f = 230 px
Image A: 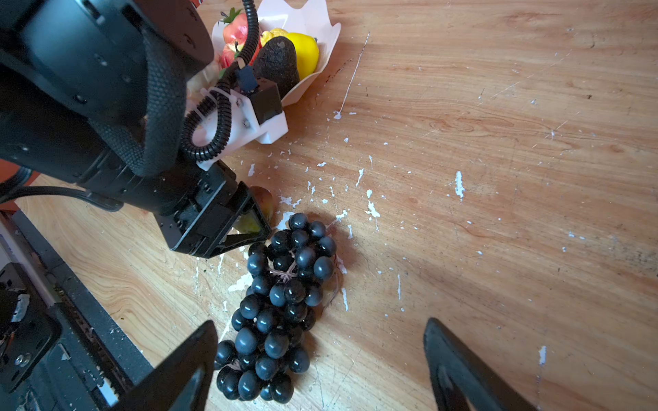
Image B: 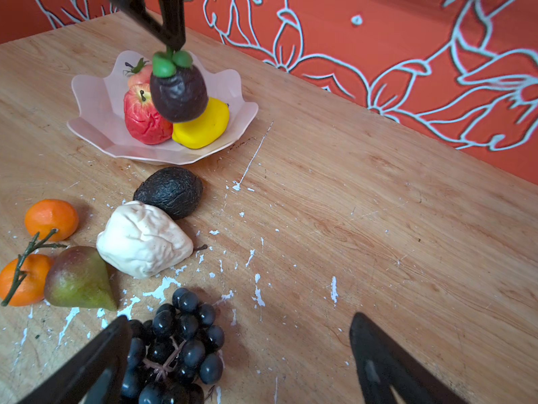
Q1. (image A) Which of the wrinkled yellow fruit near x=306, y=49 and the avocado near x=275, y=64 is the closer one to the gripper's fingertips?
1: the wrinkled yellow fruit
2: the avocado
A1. 2

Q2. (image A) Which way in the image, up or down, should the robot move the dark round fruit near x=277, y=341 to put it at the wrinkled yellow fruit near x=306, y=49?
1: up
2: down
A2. 1

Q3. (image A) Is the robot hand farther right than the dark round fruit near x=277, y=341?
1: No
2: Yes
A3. 2

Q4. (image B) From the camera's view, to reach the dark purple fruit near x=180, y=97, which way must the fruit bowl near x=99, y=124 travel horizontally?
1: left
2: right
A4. 2

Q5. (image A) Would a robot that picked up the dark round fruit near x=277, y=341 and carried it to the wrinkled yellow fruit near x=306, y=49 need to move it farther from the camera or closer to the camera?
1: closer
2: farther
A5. 2

